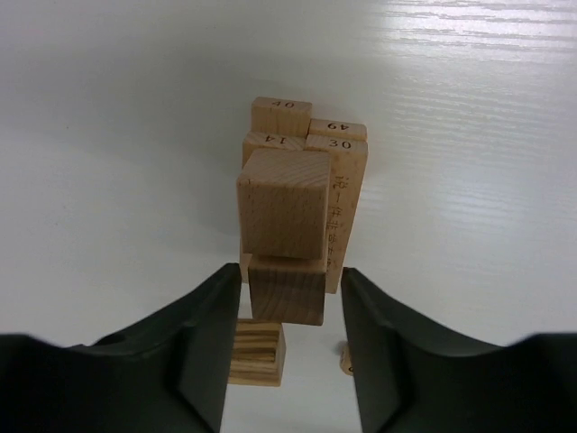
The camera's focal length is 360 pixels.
**How far off is the tower near (302, 180) from whoever took this picture?
(1) 12 centimetres
(2) 19 centimetres
(3) 7 centimetres
(4) 4 centimetres**
(1) 12 centimetres

**From the camera, how far is the point at (147, 200)?
(1) 19 centimetres
(2) 34 centimetres**
(1) 19 centimetres

**Can you estimate how far the tower near (302, 180) is from the point at (423, 292)?
(1) 7 centimetres
(2) 13 centimetres**
(2) 13 centimetres

**Please compute the straight-line distance between the point at (416, 13) and the point at (307, 101).
(1) 5 centimetres
(2) 9 centimetres**
(1) 5 centimetres

